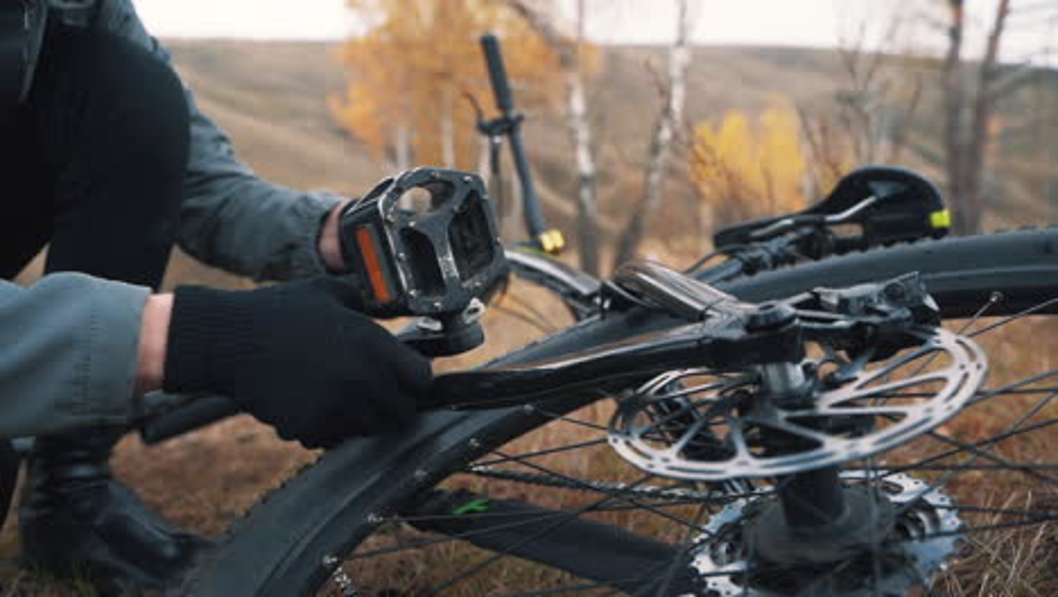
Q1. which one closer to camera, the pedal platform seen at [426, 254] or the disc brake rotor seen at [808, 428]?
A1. The disc brake rotor, by the look of it.

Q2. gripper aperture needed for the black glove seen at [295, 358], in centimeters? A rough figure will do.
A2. I'd estimate 8 centimeters.

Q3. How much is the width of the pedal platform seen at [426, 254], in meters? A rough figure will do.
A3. 0.10 meters wide.

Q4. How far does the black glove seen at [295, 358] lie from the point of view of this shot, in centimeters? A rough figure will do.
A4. Maybe 77 centimeters.

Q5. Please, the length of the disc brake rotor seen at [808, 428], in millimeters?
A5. Maybe 182 millimeters.

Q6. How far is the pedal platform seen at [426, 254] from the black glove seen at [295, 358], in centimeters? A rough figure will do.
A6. Roughly 10 centimeters in a straight line.

